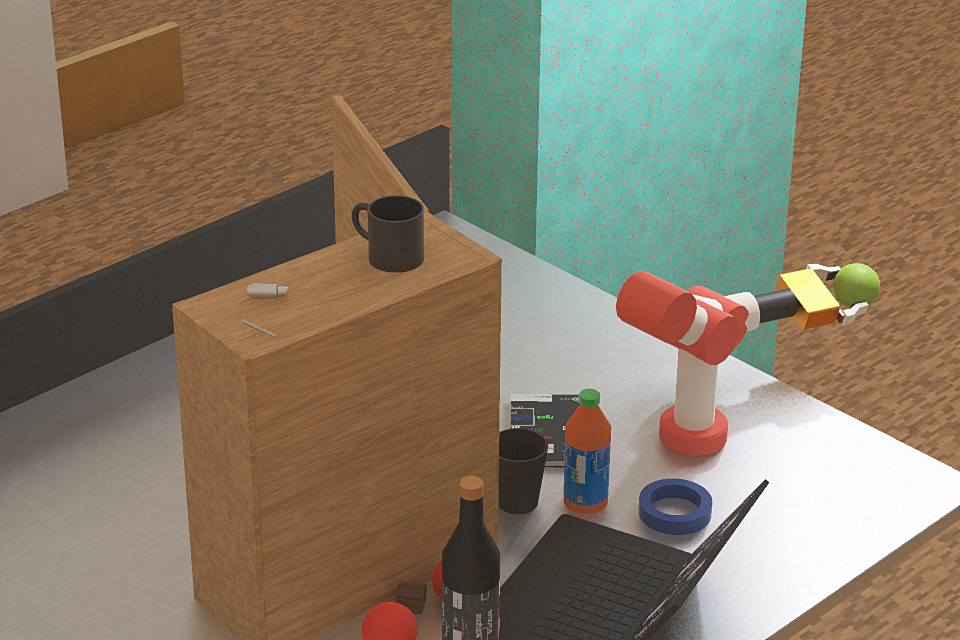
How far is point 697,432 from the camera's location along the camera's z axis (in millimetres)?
3448

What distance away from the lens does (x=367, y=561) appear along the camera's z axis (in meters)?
3.085

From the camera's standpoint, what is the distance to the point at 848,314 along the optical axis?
361.3cm

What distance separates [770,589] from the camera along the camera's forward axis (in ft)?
10.428

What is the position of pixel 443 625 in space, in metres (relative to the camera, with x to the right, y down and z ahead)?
(-0.048, 0.403, 2.983)

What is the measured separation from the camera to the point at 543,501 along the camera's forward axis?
335.3 centimetres

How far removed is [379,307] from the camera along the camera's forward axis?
9.507ft

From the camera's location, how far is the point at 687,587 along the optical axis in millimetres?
2900

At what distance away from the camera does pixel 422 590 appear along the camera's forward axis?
123.04 inches

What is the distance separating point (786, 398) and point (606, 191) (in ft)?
2.846

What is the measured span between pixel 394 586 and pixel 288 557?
0.713 ft

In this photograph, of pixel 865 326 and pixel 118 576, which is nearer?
pixel 118 576

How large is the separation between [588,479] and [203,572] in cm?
58.4

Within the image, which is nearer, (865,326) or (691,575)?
(691,575)

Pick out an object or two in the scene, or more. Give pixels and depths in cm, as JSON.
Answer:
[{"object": "bottle", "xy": [470, 572], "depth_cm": 290.5}, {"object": "laptop", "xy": [604, 581], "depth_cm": 317.0}]

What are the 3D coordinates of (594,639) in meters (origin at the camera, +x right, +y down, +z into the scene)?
(0.155, 0.433, 3.062)

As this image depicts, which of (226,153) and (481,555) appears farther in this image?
(226,153)

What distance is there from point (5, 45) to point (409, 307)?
9.601 feet
